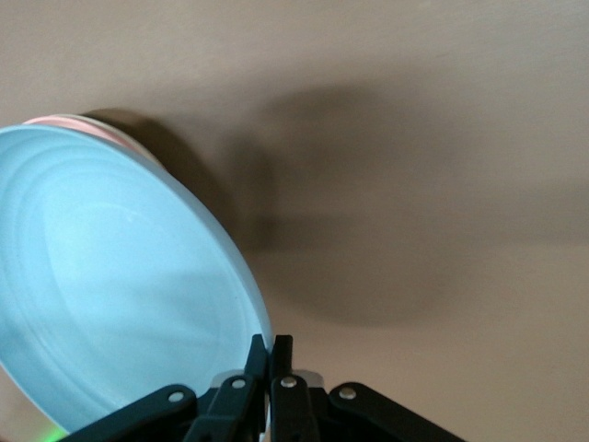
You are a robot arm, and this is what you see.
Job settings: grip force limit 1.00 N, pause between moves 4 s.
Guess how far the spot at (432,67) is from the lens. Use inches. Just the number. 8.7
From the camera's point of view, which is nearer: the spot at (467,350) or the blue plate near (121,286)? blue plate near (121,286)
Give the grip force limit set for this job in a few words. 1.00 N
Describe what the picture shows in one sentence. A black gripper is next to a light blue round dish, with a pink rim showing behind it, against a plain beige surface with soft shadows.
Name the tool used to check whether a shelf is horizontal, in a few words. A spirit level
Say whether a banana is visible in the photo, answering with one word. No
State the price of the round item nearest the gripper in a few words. Can't tell from the photo
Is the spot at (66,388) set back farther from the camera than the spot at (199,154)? No.
